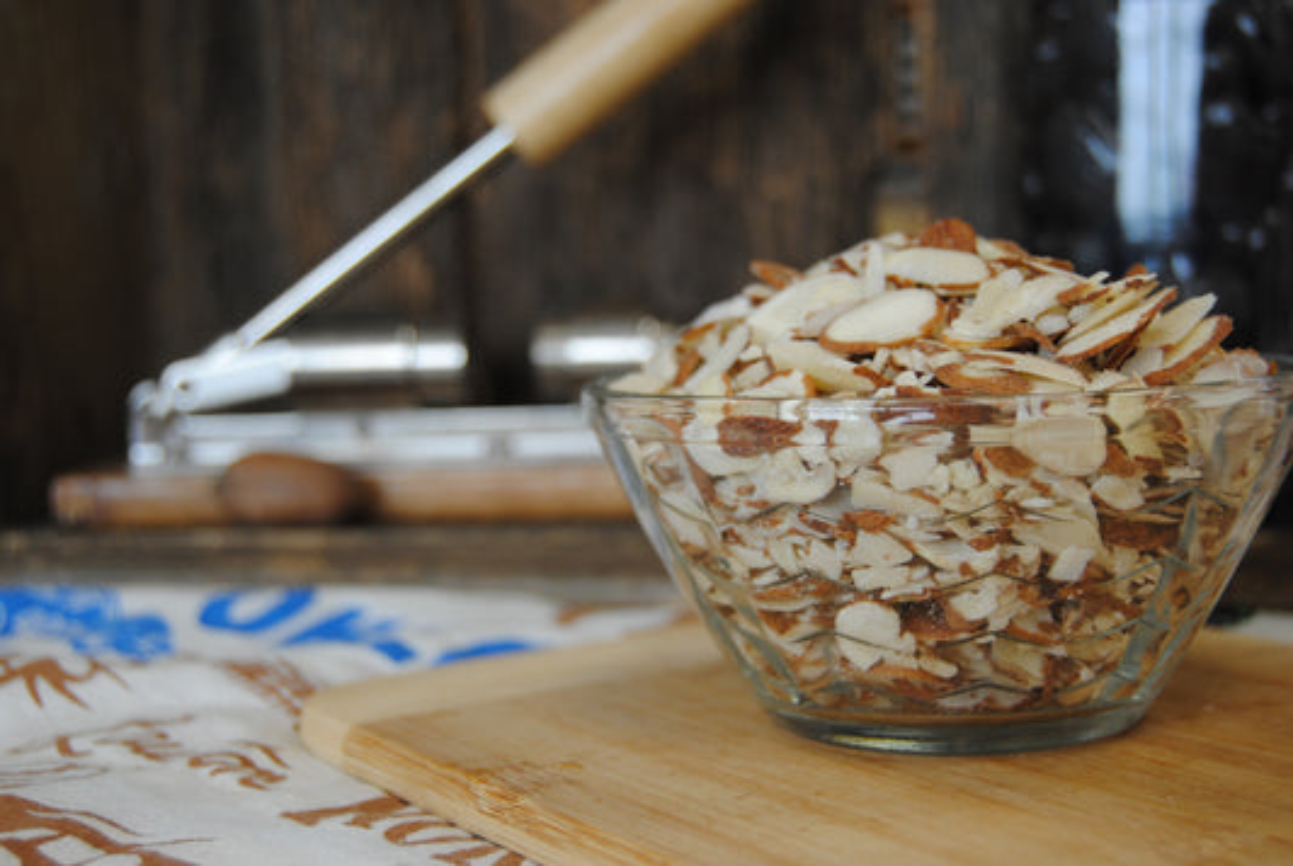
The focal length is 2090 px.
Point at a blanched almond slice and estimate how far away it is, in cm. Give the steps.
Location: (804, 304)
Edges: (750, 328), (859, 280)
Apparent size = √((859 − 750)² + (328 − 280)²) = 119 px
Actual size ≈ 1.9 cm
Distance = focal length × actual size / apparent size = 2090 × 1.9 / 119 = 33.4 cm
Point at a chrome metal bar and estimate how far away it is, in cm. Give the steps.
Location: (372, 241)
Edges: (209, 350), (510, 134)
Apparent size = √((510 − 209)² + (350 − 134)²) = 370 px
Actual size ≈ 10.6 cm
Distance = focal length × actual size / apparent size = 2090 × 10.6 / 370 = 59.9 cm
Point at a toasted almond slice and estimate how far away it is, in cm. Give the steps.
Location: (884, 321)
Edges: (821, 343), (940, 302)
Apparent size = √((940 − 821)² + (343 − 302)²) = 126 px
Actual size ≈ 1.9 cm
Distance = focal length × actual size / apparent size = 2090 × 1.9 / 126 = 31.5 cm
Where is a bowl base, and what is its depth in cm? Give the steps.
Location: (966, 733)
Edges: (782, 724), (1141, 714)
Apparent size = √((1141 − 782)² + (724 − 714)²) = 359 px
Actual size ≈ 5.8 cm
Distance = focal length × actual size / apparent size = 2090 × 5.8 / 359 = 33.8 cm
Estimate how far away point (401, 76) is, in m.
0.740
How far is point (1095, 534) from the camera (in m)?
0.311
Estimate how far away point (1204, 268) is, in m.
0.485
